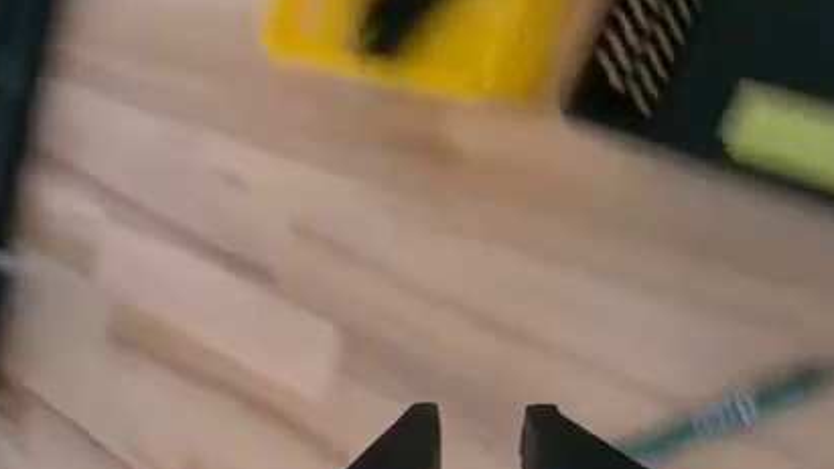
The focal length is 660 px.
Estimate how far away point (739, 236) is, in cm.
23.3
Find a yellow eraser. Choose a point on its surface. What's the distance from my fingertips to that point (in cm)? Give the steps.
Where the fingertips would meet: at (488, 430), depth ≈ 10.9 cm
Yellow eraser: at (798, 137), depth ≈ 21.8 cm
Ahead = object depth − fingertip depth = 21.8 − 10.9 = 10.9 cm
Right of the fingertips ≈ 11.5 cm
Down from the fingertips ≈ -7.9 cm
Straight-line distance = √(ahead² + right² + down²) = √(10.9² + 11.5² + (-7.9)²) = 17.7 cm
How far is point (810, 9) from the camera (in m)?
0.22
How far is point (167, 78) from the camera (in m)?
0.39
